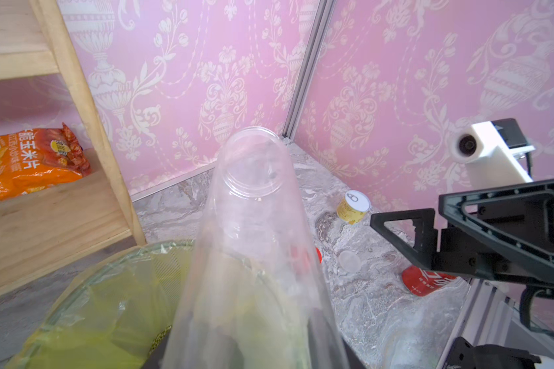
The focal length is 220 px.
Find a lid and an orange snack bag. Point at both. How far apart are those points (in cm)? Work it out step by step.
Lid: at (356, 199), depth ≈ 64.2 cm
Orange snack bag: at (15, 163), depth ≈ 30.2 cm
Gap across the image ≈ 62.7 cm
Depth gap = 64.2 − 30.2 = 34.0 cm
Distance = √(gap across the image² + depth gap²) = √(62.7² + 34.0²) = 71.3 cm
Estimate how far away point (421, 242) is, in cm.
25.2
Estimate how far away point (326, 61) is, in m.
0.72
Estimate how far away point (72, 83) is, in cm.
17.5
